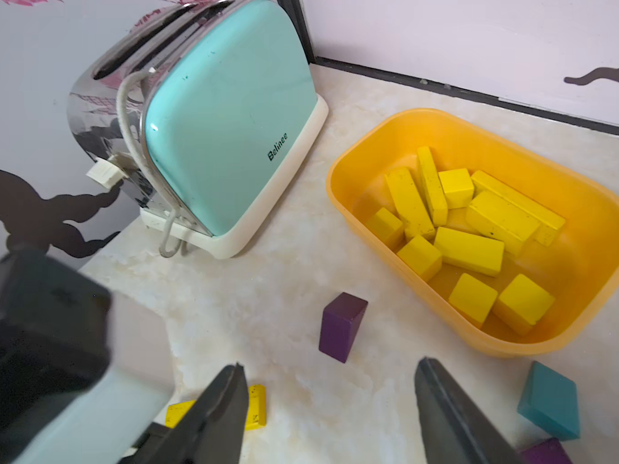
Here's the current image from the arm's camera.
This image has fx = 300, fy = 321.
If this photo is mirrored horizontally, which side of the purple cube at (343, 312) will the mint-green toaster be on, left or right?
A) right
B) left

A)

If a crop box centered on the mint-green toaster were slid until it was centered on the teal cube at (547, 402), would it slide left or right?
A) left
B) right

B)

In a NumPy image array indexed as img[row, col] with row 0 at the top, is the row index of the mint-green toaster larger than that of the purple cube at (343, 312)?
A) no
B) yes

A)

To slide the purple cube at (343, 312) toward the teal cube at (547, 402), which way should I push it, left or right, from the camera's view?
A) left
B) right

B)

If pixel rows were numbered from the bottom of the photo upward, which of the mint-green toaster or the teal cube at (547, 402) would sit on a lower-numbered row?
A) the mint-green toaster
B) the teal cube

B)

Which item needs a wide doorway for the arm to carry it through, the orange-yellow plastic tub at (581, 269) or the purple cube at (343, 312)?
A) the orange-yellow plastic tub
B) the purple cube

A)

